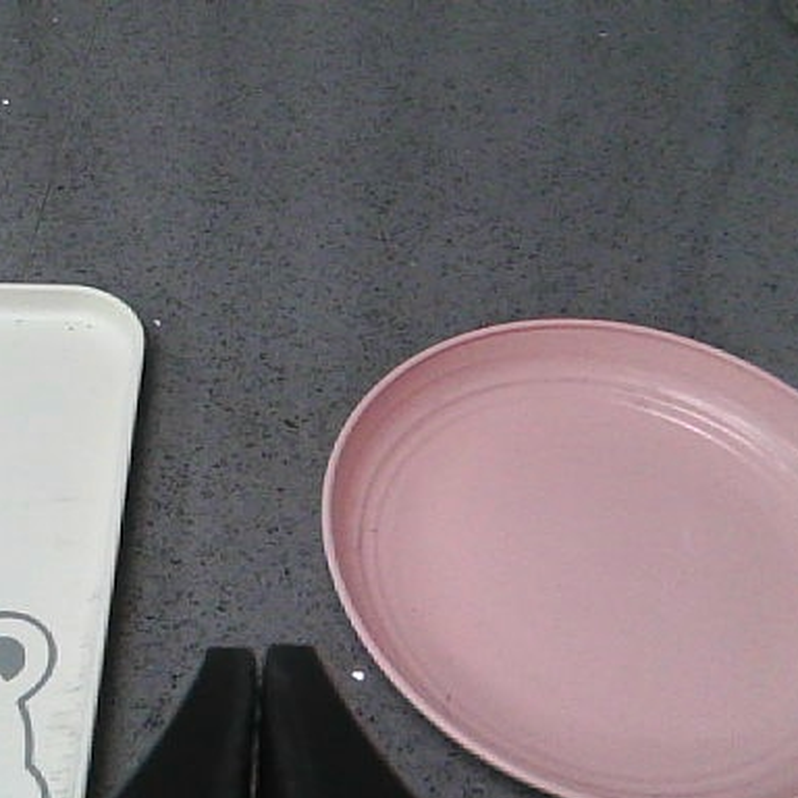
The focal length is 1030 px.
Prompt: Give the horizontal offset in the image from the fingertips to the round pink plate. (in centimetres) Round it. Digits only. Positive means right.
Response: 13

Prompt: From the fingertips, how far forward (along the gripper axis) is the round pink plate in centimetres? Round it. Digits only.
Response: 22

